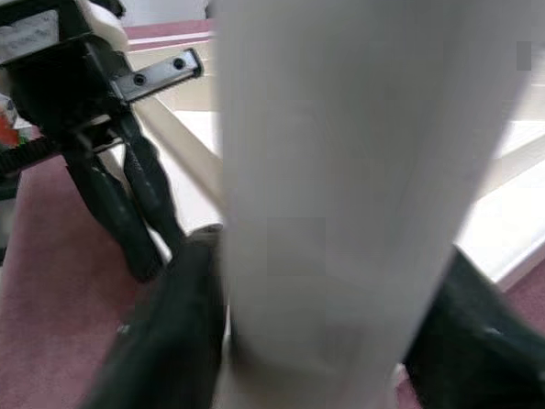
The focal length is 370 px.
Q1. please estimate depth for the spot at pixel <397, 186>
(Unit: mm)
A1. approx. 57 millimetres

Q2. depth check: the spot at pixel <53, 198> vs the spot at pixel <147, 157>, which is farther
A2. the spot at pixel <53, 198>

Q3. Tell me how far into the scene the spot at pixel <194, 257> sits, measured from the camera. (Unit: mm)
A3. approx. 68 millimetres

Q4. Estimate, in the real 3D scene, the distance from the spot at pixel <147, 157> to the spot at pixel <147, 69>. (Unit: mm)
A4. approx. 38 millimetres

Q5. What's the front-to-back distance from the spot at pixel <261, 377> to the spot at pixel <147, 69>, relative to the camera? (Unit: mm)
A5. approx. 88 millimetres

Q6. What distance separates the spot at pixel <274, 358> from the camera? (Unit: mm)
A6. approx. 66 millimetres

